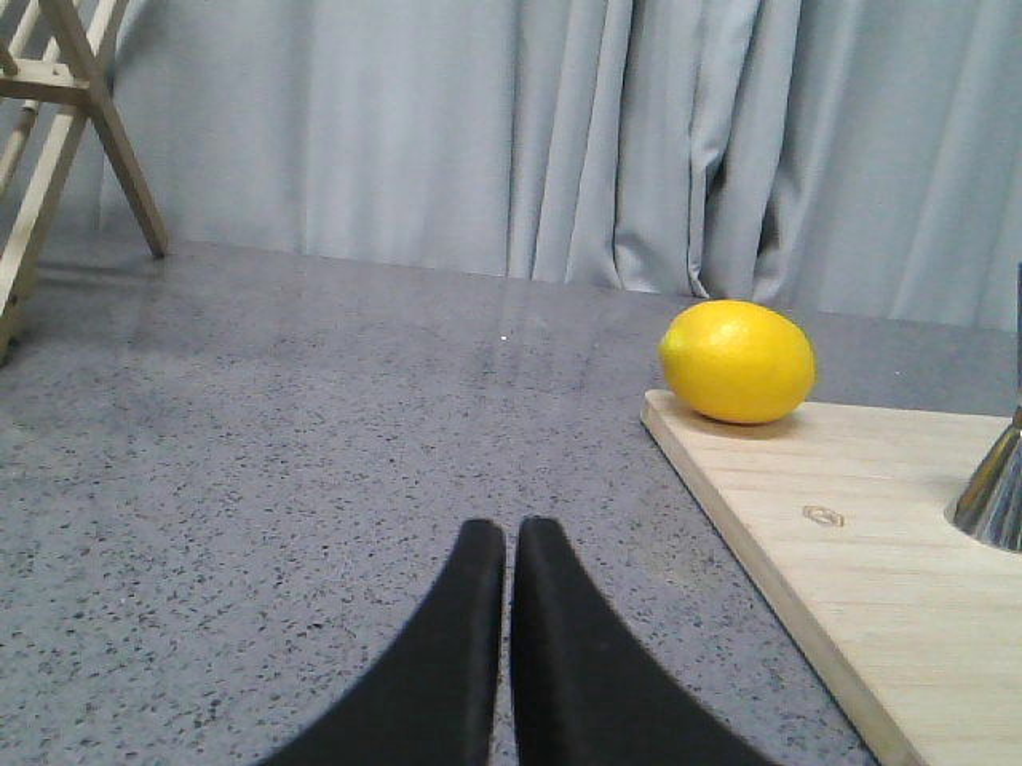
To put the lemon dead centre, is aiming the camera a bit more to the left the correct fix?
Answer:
no
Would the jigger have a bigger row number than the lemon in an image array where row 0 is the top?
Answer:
yes
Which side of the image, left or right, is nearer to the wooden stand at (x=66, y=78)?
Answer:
left
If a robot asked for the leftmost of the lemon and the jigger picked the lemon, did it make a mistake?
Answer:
no
